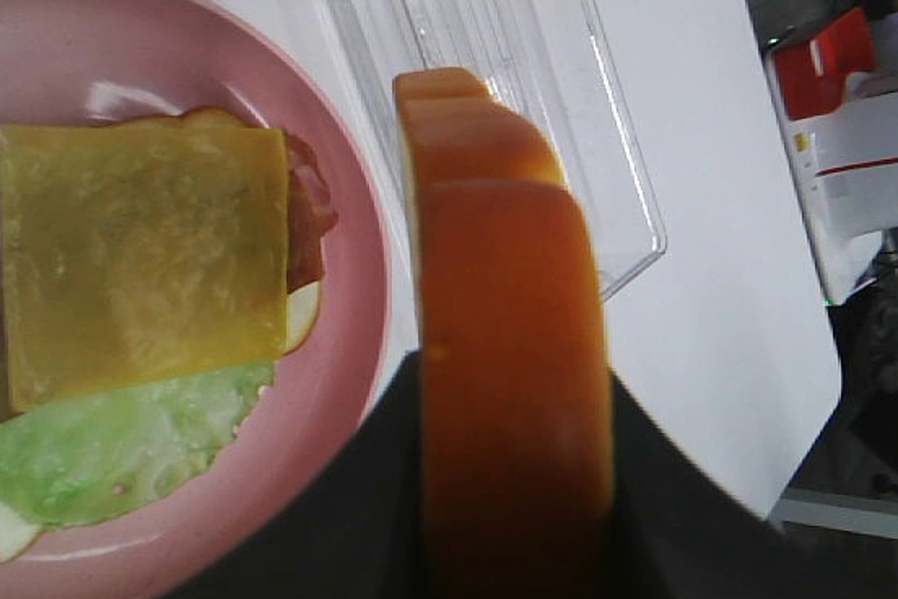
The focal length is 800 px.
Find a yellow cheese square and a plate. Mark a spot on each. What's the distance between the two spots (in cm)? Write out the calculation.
Yellow cheese square: pixel (142, 236), depth: about 25.2 cm
Plate: pixel (85, 44), depth: about 27.5 cm
Difference across the image: about 7.0 cm
Depth difference = 27.5 - 25.2 = 2.3 cm
Straight-line distance = sqrt(difference across the image^2 + depth difference^2) = sqrt(7.0^2 + 2.3^2) = 7.4 cm
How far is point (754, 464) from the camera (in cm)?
58.2
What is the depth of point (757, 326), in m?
0.611
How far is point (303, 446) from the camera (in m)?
0.305
